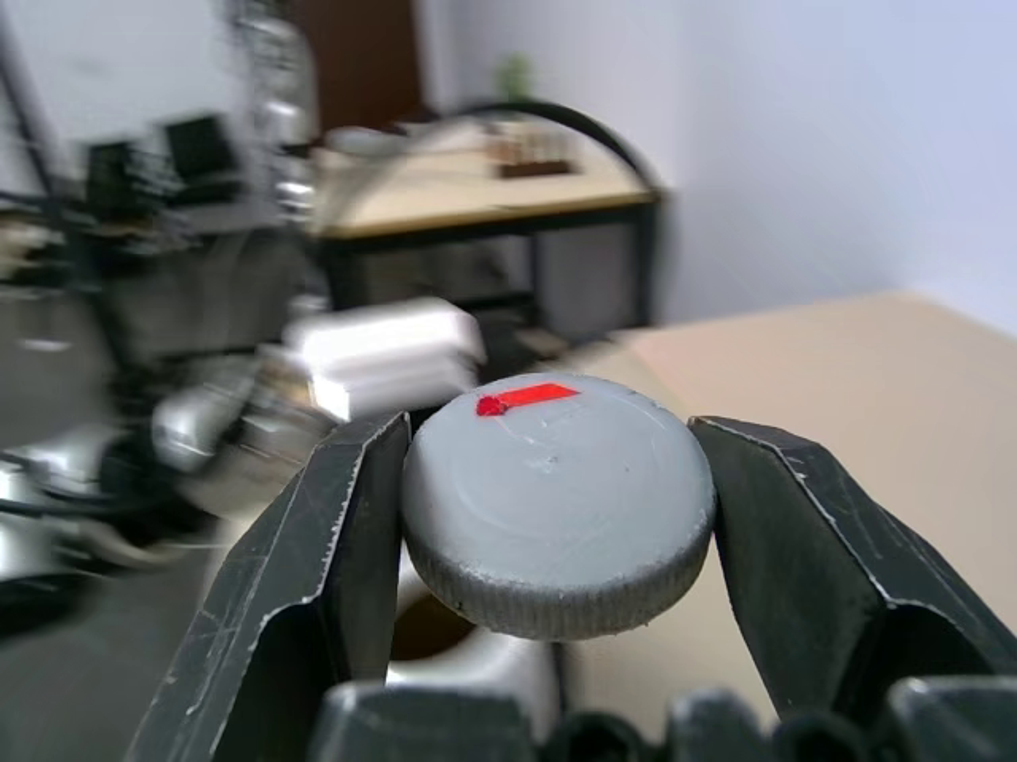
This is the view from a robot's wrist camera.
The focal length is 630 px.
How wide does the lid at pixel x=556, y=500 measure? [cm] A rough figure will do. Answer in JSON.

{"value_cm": 4}

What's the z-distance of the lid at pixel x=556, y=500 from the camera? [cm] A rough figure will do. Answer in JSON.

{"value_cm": 9}

